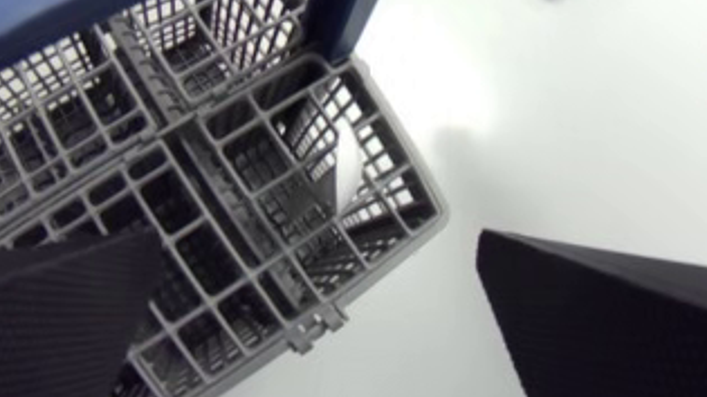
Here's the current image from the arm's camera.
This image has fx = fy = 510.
Give an estimate of the distance between pixel (72, 185) and pixel (375, 185). Give it in centimetres. Answer: 9.3 centimeters.
Looking at this photo, is pixel (627, 122) or pixel (375, 185) farther from where the picture was taken? Answer: Pixel (627, 122).
What's the camera's distance to pixel (654, 131) (centimetres)? Answer: 36.5 centimeters.
What distance separates pixel (557, 19) from the camera (centimetres)? Answer: 35.3 centimeters.
Judging from the image, how far is pixel (158, 245) from pixel (705, 279) (centimetres)? Answer: 10.2 centimeters.
